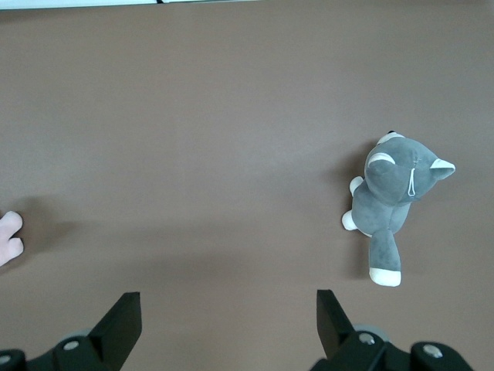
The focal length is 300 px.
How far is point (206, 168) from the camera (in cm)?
62.1
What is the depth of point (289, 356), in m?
0.635
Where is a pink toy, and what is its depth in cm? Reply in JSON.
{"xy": [11, 223], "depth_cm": 59.1}
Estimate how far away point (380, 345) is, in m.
0.100
